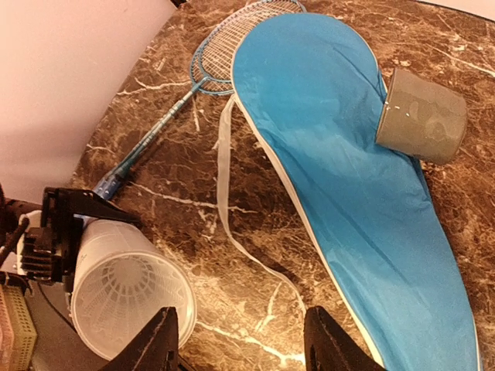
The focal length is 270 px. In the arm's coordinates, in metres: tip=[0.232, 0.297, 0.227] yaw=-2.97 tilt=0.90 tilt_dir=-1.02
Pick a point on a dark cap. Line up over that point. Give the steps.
Dark cap: at (421, 116)
Spot straight below the gripper: (323, 292)
Offset right in the image ≈ 0.130 m
Offset up in the image ≈ 0.150 m
Image right, in the arm's axes = (cos(yaw), sin(yaw)) = (cos(-2.97), sin(-2.97)) = (-0.985, -0.171)
Image up, in the arm's axes = (-sin(yaw), cos(yaw)) = (0.171, -0.985)
Move = offset right * image right + offset up * image up = 0.130 * (-0.985, -0.171) + 0.150 * (0.171, -0.985) = (-0.102, -0.170) m
New position = tip + move = (0.232, 0.297) + (-0.102, -0.170) = (0.130, 0.127) m
Length of the move = sqrt((-0.102)^2 + (-0.170)^2) = 0.198 m
Lined up before the move (within 0.02 m)? 0.198 >= 0.02, so no
